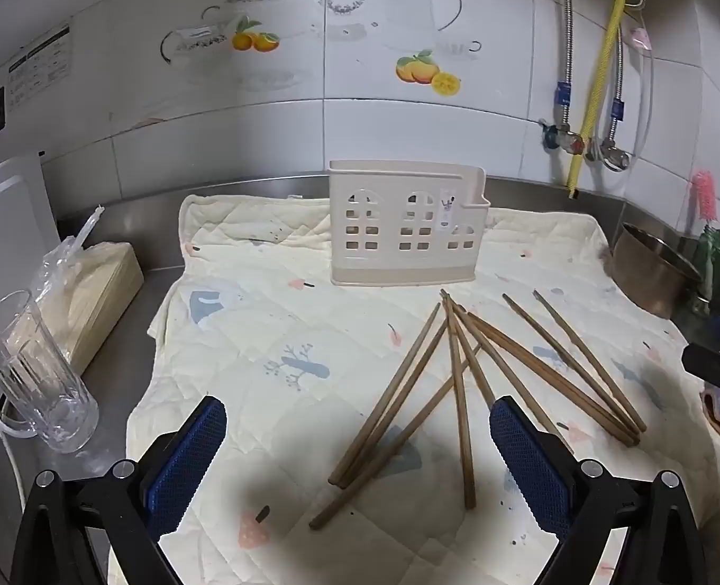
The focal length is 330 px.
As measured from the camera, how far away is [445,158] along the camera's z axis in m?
0.463

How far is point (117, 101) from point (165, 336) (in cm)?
36.4

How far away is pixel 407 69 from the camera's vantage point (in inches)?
14.91

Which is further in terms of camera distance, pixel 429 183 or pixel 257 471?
pixel 429 183

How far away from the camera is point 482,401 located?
25.6 centimetres

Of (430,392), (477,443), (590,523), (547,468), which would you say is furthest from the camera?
(430,392)

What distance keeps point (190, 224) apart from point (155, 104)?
195 mm

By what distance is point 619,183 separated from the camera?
0.519 m

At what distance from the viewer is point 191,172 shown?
41.1cm

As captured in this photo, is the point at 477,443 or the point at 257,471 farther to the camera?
the point at 477,443

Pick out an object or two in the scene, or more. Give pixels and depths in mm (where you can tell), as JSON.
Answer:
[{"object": "glass mug", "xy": [33, 373]}, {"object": "cream plastic utensil holder", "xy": [406, 225], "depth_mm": 361}, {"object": "cream quilted mat", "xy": [276, 347], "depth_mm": 306}, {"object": "tissue box", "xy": [102, 294], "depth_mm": 307}]

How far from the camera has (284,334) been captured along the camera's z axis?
0.322 metres

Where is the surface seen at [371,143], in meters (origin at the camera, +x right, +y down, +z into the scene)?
(0.016, -0.216, 0.437)

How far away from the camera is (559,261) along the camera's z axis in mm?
483

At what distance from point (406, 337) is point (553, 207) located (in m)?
0.409

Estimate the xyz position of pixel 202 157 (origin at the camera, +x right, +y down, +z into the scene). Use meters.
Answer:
(-0.225, -0.197, 0.403)

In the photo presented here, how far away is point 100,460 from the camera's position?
185 millimetres

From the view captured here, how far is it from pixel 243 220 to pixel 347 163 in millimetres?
159
